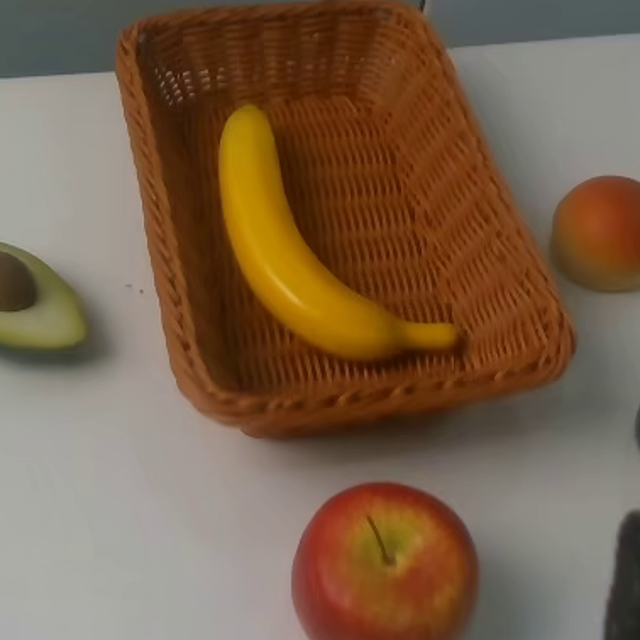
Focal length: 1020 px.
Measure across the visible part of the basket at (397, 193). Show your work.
Physical span ≈ 19.4 cm
Edges: (148, 240), (498, 176)
Apparent span = √((498 − 148)² + (240 − 176)²) = 356 px
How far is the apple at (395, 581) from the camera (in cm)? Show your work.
Physical span ≈ 7.4 cm
Edges: (299, 549), (472, 607)
Apparent span = √((472 − 299)² + (607 − 549)²) = 182 px
Distance = focal length × physical span / apparent span = 1020 × 7.4 / 182 = 41.5 cm
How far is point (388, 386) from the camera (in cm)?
47.2
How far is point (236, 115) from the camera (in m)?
0.60
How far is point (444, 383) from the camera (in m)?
0.48
